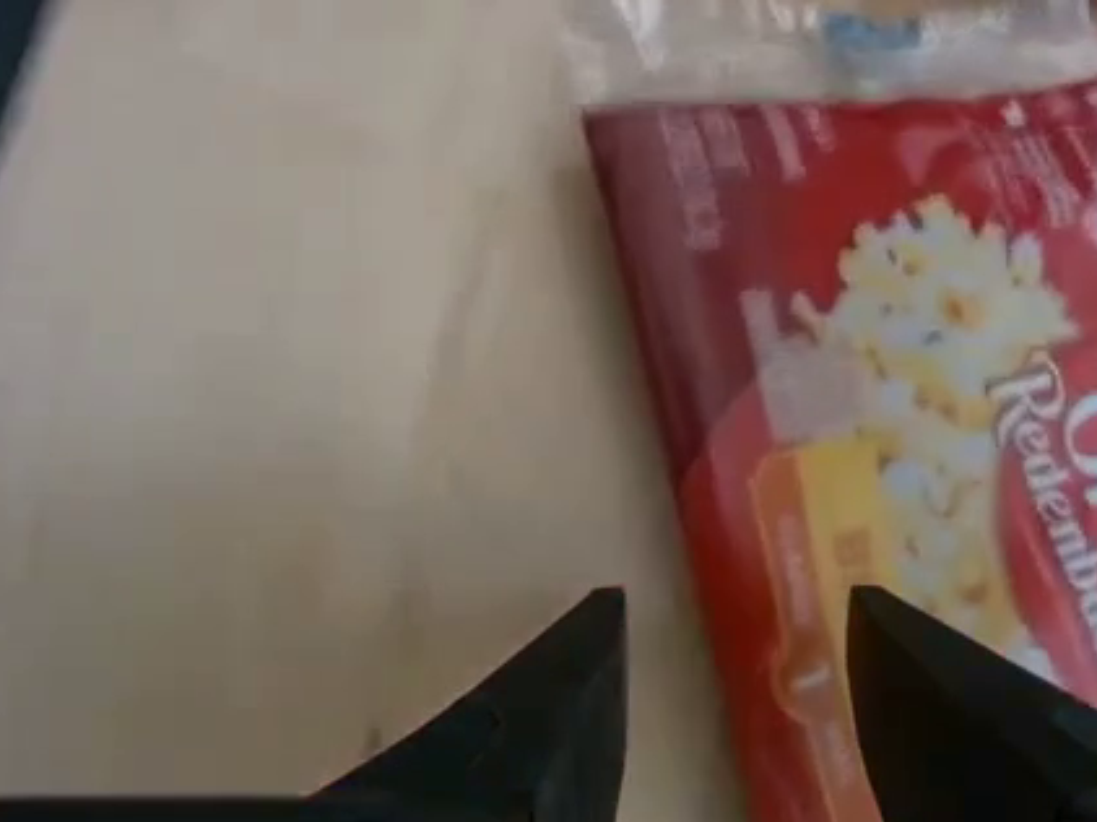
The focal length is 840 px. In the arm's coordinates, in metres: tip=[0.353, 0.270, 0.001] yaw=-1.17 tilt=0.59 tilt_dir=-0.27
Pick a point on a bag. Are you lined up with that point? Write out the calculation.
Bag: at (960, 495)
Where the gripper would land: (734, 615)
Gap right in the picture: about 0.036 m
Gap up in the picture: about 0.016 m
Picture right, in the arm's axes = (cos(yaw), sin(yaw)) = (cos(-1.17), sin(-1.17)) = (0.390, -0.921)
Picture up, in the arm's axes = (-sin(yaw), cos(yaw)) = (0.921, 0.390)
Move = gap right * picture right + gap up * picture up = 0.036 * (0.390, -0.921) + 0.016 * (0.921, 0.390) = (0.029, -0.027) m
New position = tip + move = (0.353, 0.270) + (0.029, -0.027) = (0.382, 0.243) m
Length of the move = sqrt(0.029^2 + (-0.027)^2) = 0.040 m
Lined up (within 0.02 m)? 0.040 >= 0.02, so no
